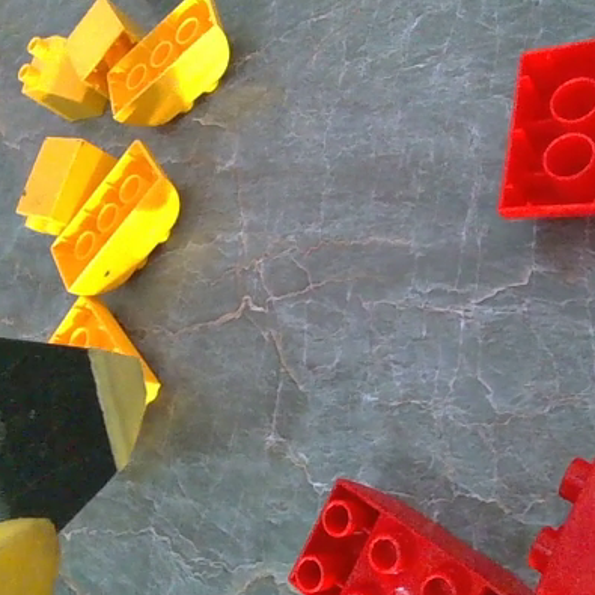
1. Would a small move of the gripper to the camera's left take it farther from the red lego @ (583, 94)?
yes
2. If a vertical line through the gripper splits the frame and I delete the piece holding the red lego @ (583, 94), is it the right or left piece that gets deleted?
right
